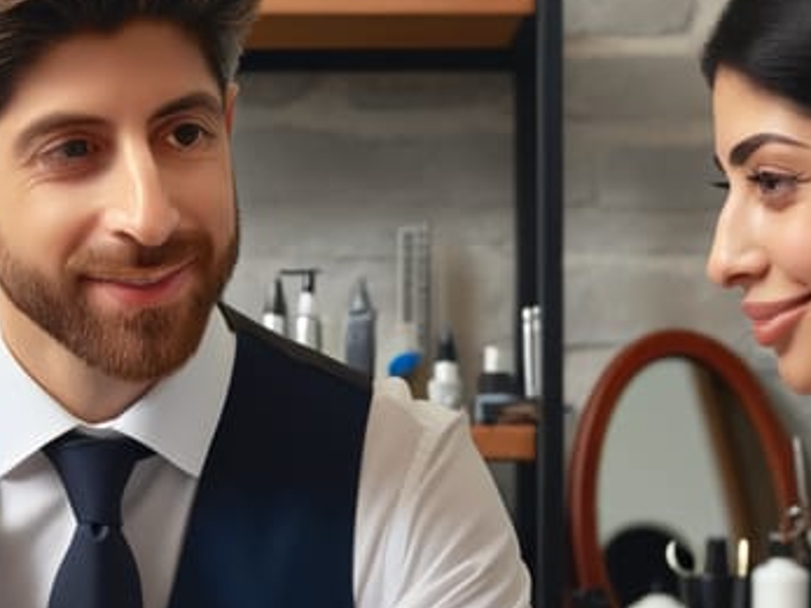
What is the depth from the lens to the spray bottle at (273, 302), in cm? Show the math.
Edge pixels: (275, 276), (274, 333)
Real size across the line of sight ≈ 6.7 cm
Size in pixels = √((275 − 274)² + (333 − 276)²) = 57 px
Focal length ≈ 2020 px
Distance from the camera = focal length × real size ÷ size in pixels = 2020 × 6.7 ÷ 57 = 237.4 cm
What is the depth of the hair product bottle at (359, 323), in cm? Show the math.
Edge pixels: (360, 279), (360, 374)
Real size across the line of sight ≈ 11.1 cm
Size in pixels = 374 − 279 = 95 px
Distance from the camera = focal length × real size ÷ size in pixels = 2020 × 11.1 ÷ 95 = 236.0 cm
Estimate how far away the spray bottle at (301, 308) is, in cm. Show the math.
Edge pixels: (299, 267), (305, 346)
Real size across the line of sight ≈ 9.2 cm
Size in pixels = √((305 − 299)² + (346 − 267)²) = 79 px
Distance from the camera = focal length × real size ÷ size in pixels = 2020 × 9.2 ÷ 79 = 235.2 cm
